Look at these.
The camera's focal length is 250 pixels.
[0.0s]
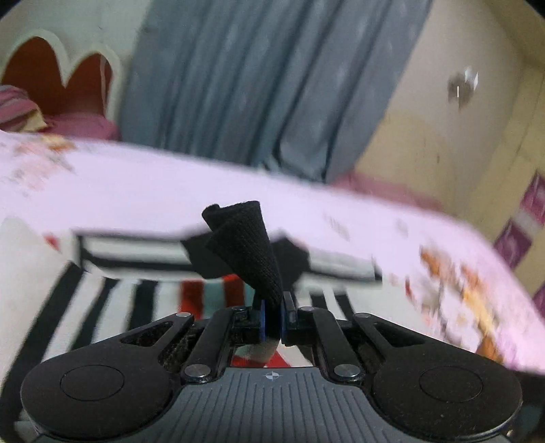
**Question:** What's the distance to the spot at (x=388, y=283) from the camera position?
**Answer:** roughly 323 mm

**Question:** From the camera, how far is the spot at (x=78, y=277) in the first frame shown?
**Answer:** roughly 160 mm

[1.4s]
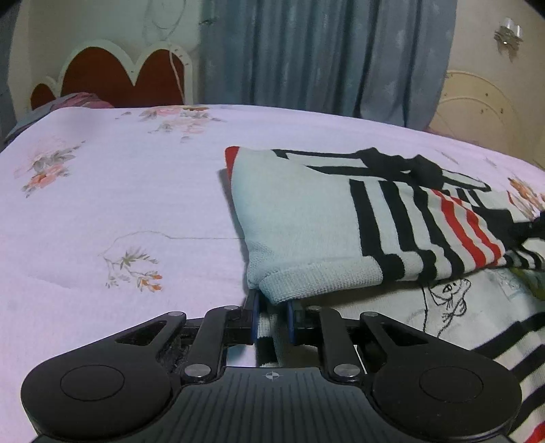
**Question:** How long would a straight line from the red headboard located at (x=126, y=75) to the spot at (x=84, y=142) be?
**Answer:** roughly 1351 mm

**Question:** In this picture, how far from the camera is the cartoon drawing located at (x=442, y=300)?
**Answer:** roughly 161 mm

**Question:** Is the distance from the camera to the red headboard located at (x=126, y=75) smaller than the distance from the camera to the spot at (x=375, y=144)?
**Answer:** no

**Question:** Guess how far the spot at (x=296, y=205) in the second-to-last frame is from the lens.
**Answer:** roughly 402 mm

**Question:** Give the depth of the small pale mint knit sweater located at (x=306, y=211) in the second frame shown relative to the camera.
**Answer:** roughly 191 mm

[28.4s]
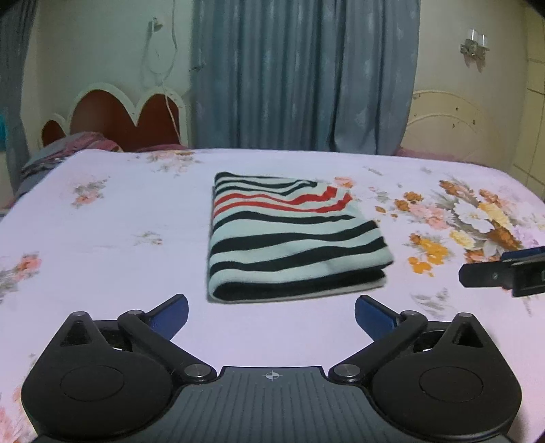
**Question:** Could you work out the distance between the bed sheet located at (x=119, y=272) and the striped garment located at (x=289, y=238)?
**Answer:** roughly 232 mm

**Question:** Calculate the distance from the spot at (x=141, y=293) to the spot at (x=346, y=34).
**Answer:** roughly 1862 mm

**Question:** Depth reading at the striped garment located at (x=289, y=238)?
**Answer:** roughly 318 mm

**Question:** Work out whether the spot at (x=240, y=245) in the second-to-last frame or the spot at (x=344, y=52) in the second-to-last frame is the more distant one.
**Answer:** the spot at (x=344, y=52) in the second-to-last frame

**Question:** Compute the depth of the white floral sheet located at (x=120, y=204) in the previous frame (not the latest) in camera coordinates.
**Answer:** roughly 211 mm

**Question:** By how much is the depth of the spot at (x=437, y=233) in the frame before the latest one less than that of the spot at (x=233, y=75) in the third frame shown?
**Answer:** 1229 mm

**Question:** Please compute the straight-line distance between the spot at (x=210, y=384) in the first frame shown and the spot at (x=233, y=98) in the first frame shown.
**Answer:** roughly 1405 mm

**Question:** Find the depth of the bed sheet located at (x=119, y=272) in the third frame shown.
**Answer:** roughly 296 mm

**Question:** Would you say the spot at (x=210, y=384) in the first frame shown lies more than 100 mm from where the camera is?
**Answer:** no

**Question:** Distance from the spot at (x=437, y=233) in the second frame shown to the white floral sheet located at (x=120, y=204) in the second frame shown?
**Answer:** roughly 299 mm

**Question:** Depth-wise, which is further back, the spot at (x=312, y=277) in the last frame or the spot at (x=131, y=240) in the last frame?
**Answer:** the spot at (x=131, y=240) in the last frame

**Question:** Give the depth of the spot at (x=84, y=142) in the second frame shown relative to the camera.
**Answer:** roughly 311 mm

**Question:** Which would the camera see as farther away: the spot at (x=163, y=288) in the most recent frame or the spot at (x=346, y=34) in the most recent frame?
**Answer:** the spot at (x=346, y=34) in the most recent frame

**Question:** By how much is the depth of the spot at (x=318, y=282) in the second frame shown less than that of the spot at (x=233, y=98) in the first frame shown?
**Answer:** 1082 mm

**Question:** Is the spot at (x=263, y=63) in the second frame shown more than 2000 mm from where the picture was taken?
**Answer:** no

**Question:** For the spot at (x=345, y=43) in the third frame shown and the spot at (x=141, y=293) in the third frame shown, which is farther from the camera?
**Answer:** the spot at (x=345, y=43) in the third frame shown

